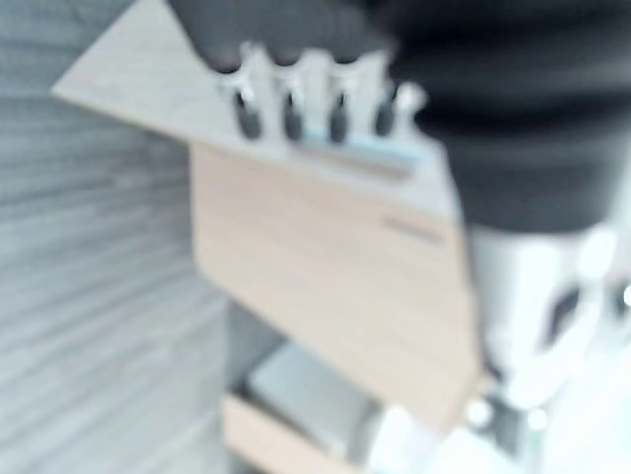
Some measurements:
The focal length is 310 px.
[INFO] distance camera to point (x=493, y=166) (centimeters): 9
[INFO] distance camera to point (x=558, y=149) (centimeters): 8
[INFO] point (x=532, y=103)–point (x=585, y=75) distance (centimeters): 1
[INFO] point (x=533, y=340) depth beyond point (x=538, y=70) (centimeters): 8
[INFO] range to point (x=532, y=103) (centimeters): 8
